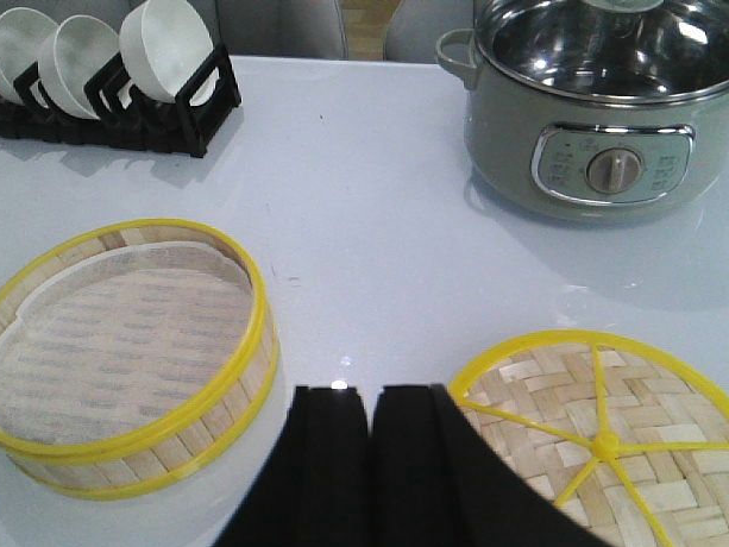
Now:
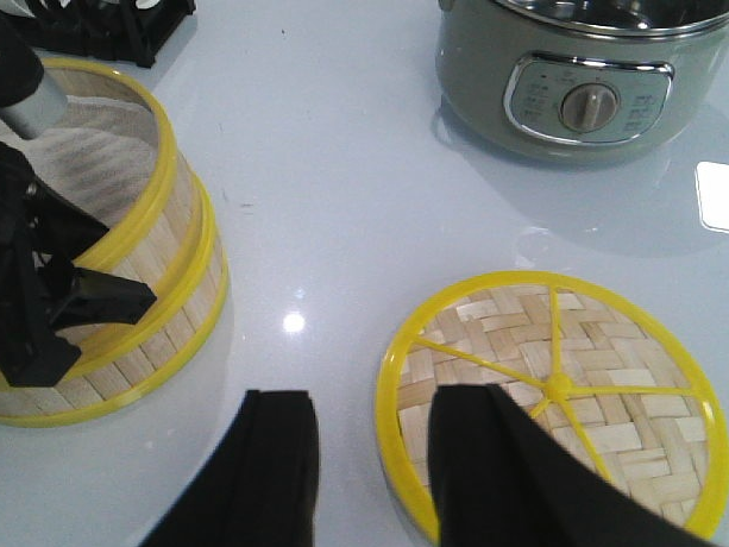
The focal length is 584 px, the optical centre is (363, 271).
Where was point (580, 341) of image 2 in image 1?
[626, 398]
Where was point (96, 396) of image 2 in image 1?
[161, 468]
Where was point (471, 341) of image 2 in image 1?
[516, 402]
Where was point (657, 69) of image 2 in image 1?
[677, 131]
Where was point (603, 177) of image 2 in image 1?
[637, 234]
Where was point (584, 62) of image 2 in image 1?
[606, 129]
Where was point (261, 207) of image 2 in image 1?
[306, 280]
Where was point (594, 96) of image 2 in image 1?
[617, 160]
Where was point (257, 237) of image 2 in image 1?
[304, 308]
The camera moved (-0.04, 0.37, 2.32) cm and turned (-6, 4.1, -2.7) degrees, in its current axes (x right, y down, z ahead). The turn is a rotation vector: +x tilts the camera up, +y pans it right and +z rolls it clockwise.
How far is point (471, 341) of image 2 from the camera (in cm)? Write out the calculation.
Match in image 1: (516, 402)
Lens distortion: small
Without the rotation = (516, 402) rotated by (6, -4.1, 2.7) degrees = (465, 343)
Disparity in x = 465 - 471 = -6 px, too small to triangulate
Estimated depth ≈ 39.6 cm
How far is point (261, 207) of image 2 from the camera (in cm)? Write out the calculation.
Match in image 1: (306, 280)
Lens distortion: small
Without the rotation = (306, 280) rotated by (6, -4.1, 2.7) degrees = (264, 215)
Disparity in y = 215 - 207 = 8 px, too small to triangulate
Estimated depth ≈ 50.6 cm
